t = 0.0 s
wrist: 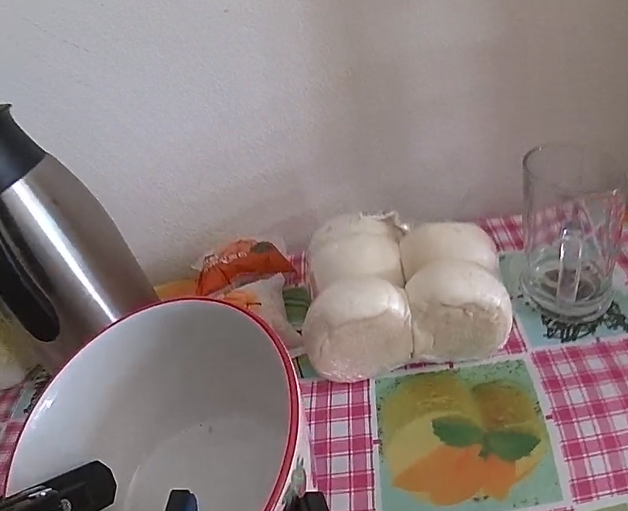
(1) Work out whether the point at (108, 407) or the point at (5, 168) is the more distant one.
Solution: the point at (5, 168)
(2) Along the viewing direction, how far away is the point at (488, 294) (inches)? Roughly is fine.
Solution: approx. 12 inches
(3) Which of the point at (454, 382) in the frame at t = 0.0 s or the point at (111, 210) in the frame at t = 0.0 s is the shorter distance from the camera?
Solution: the point at (454, 382) in the frame at t = 0.0 s
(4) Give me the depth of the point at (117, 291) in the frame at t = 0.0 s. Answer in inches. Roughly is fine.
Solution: approx. 14 inches
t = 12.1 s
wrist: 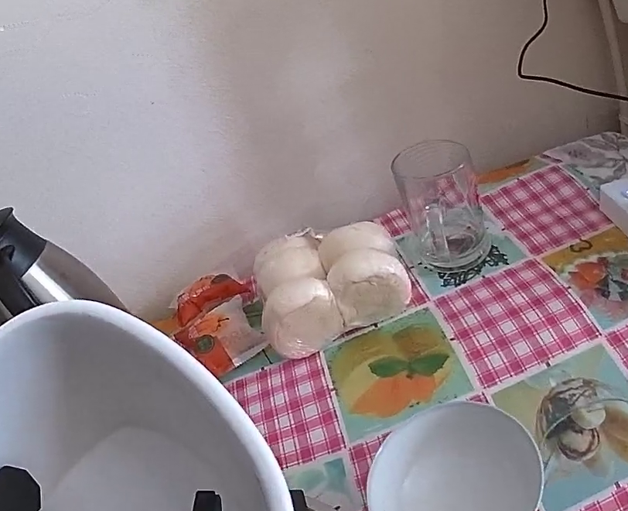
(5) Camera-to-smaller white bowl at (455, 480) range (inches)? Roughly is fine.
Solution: approx. 11 inches
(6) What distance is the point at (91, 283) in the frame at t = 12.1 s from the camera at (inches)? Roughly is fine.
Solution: approx. 18 inches
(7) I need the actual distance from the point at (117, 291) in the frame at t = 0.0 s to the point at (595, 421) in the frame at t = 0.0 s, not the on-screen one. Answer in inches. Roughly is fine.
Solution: approx. 15 inches
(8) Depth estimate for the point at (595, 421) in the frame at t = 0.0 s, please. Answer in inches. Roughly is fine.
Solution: approx. 10 inches
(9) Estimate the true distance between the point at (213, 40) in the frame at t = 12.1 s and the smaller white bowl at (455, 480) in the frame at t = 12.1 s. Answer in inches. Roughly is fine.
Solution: approx. 20 inches
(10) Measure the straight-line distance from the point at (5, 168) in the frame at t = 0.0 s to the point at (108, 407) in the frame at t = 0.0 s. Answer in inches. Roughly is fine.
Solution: approx. 9 inches
